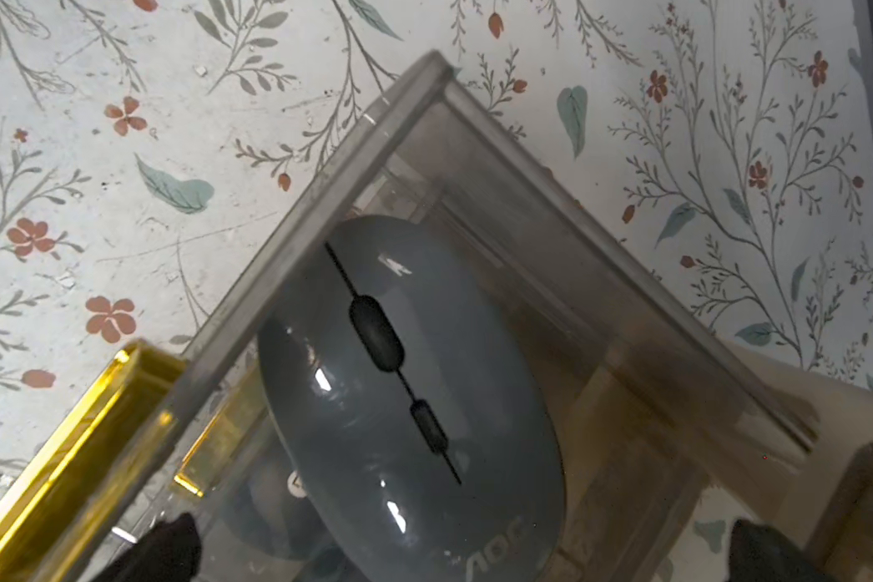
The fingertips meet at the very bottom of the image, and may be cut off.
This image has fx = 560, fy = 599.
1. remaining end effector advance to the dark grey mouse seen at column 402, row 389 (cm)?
5.3
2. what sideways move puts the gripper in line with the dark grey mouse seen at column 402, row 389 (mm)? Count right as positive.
-19
